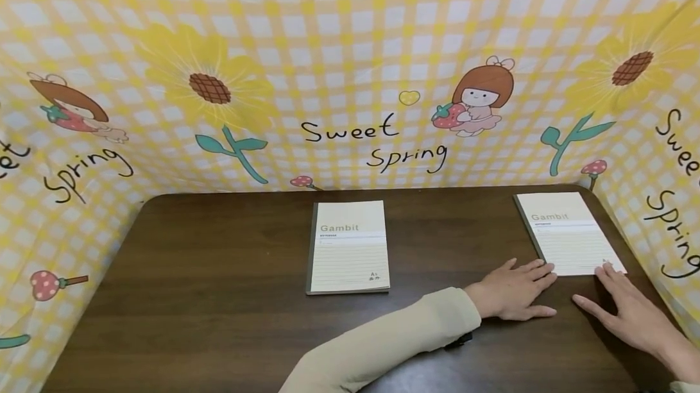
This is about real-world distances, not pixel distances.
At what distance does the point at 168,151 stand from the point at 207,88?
0.183 metres

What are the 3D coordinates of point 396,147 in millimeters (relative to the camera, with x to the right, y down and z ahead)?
(87, -101, 579)

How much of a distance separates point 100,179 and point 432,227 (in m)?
0.660

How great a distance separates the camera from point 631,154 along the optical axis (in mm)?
568

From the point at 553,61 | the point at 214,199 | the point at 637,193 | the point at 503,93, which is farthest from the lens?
the point at 214,199

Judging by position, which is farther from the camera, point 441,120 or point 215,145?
point 215,145

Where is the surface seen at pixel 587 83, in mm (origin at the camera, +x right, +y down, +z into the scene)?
(367, -194, 468)

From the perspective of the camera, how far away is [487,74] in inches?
18.09

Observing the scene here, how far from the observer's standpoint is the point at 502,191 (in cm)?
69.5

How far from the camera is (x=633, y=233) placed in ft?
1.842

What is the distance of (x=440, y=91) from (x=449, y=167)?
21.1 centimetres

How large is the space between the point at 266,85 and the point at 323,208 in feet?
0.951

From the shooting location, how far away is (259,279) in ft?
1.920

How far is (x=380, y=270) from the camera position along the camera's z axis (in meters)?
0.550

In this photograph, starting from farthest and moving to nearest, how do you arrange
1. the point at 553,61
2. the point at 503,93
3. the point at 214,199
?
the point at 214,199
the point at 503,93
the point at 553,61

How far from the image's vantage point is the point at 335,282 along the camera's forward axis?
541 mm

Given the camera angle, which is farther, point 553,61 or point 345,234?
point 345,234

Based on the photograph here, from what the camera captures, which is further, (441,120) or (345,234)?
(345,234)

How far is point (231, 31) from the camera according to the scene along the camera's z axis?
1.249 feet

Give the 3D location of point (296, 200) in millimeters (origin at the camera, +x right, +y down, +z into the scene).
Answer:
(-121, 10, 716)

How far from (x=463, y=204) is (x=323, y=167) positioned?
31.2 centimetres

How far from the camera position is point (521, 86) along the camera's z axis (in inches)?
18.62

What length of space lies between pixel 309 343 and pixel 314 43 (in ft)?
1.622
